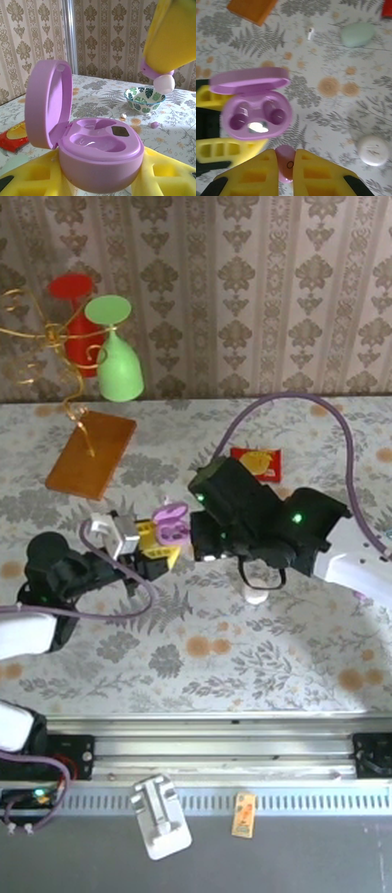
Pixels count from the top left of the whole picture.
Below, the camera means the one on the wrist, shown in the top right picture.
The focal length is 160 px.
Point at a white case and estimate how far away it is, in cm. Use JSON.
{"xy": [372, 150], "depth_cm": 26.1}
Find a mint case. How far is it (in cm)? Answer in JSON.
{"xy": [357, 35], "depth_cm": 30.2}
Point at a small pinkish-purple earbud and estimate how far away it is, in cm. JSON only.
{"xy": [285, 162], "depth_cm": 8.4}
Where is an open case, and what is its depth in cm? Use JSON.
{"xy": [257, 114], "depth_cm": 13.2}
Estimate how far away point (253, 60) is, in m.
0.391
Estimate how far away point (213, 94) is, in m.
0.147
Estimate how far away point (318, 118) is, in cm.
31.8
